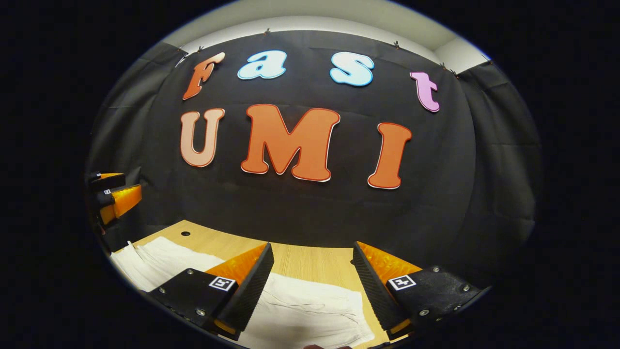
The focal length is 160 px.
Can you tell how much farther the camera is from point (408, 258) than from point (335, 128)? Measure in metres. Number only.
0.149
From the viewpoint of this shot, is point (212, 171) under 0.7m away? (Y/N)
Y
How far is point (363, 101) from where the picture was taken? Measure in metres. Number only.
0.494
